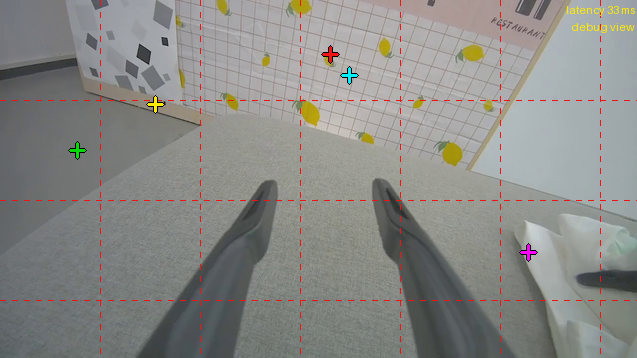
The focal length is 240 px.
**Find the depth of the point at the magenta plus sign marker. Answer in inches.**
11.0

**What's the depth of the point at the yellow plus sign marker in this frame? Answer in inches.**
45.3

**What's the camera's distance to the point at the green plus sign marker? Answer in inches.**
35.5

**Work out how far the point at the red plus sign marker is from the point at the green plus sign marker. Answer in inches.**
40.3

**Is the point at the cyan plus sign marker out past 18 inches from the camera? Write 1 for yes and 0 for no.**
1

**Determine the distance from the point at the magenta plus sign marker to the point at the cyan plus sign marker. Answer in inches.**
31.0

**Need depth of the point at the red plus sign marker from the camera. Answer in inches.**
35.0

